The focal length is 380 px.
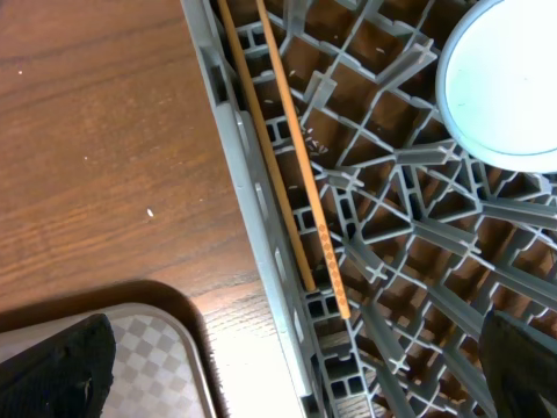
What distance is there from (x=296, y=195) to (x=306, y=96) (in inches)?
2.82

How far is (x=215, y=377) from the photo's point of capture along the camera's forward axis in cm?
30.8

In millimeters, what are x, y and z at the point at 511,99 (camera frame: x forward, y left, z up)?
(194, -123, 58)

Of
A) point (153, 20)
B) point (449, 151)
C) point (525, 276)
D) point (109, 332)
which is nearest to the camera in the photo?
point (109, 332)

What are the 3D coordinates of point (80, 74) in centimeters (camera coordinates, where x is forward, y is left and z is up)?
(28.3, 14.8, 10.0)

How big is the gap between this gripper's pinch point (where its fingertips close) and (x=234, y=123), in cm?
12.5

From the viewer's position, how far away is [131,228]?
0.295 metres

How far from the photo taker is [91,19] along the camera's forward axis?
27.8 centimetres

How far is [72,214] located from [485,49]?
0.301m

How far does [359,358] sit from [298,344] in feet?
0.347

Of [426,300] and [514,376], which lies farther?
[426,300]

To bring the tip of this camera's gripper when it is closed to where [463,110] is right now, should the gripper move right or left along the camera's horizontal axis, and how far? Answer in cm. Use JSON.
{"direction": "right", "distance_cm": 10.4}

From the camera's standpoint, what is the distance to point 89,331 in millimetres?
86

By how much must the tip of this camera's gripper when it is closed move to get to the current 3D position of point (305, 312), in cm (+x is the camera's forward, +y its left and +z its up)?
(16.2, -1.7, -3.6)

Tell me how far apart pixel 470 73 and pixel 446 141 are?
0.172 feet

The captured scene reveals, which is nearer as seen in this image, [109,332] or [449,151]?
[109,332]

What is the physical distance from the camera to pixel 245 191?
19.0 cm

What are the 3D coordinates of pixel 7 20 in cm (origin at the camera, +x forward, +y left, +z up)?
(27.9, 19.9, 13.9)

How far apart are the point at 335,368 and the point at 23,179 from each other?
281 millimetres

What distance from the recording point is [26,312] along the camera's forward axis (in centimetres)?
30.4

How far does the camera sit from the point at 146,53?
0.920ft

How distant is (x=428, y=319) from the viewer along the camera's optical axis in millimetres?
292

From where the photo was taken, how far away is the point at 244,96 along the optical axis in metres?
0.255

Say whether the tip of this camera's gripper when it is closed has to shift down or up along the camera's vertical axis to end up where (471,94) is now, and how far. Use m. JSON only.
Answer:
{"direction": "up", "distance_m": 0.098}

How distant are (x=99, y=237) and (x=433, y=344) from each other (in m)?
0.270

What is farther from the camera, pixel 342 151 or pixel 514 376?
pixel 342 151

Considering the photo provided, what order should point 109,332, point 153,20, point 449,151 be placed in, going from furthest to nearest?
1. point 153,20
2. point 449,151
3. point 109,332
